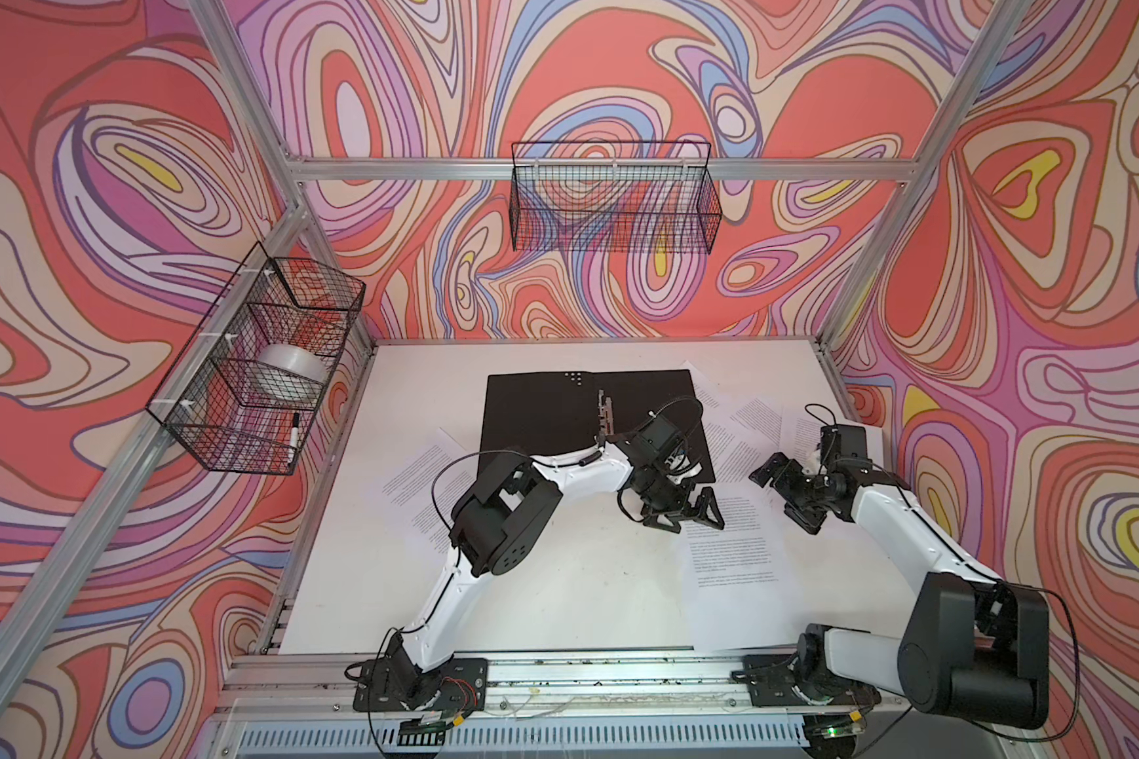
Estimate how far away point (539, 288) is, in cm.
116.5
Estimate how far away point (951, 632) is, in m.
0.423
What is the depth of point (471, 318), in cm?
122.1
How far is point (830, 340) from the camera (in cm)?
126.4
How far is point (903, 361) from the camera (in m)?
0.989
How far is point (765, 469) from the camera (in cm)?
82.4
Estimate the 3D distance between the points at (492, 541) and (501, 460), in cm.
9.3
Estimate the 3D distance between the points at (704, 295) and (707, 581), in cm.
66.7
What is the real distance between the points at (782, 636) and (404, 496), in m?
0.733
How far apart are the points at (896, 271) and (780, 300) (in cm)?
25.0
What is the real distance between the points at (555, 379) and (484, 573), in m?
0.645
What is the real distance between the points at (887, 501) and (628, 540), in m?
0.457
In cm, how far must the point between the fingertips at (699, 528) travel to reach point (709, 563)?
6.7
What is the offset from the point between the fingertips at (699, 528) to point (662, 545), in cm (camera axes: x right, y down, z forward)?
-6.5, 3.8, 2.0
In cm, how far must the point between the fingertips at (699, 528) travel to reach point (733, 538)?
8.3
